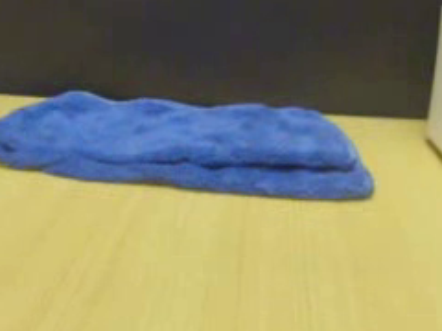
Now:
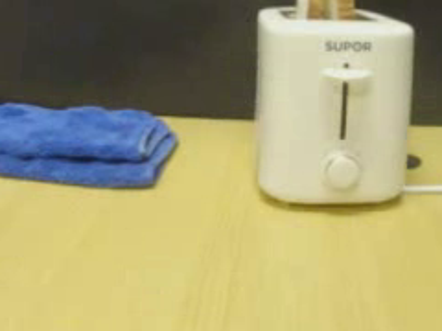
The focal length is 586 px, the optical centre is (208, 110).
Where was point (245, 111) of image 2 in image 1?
[414, 109]
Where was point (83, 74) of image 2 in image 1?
[223, 67]
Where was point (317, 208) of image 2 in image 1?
out of view
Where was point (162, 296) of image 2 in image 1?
out of view
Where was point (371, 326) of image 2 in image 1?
out of view
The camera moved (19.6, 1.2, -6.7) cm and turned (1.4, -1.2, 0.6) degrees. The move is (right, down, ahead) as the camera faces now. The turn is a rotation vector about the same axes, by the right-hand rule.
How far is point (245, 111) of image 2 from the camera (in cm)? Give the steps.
Match in image 1: (414, 109)
Lens distortion: too large to triangulate
Depth by eye: about 72.5 cm
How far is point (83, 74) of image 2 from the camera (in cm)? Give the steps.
Match in image 1: (223, 67)
Lens distortion: too large to triangulate
Depth by eye: about 76.0 cm
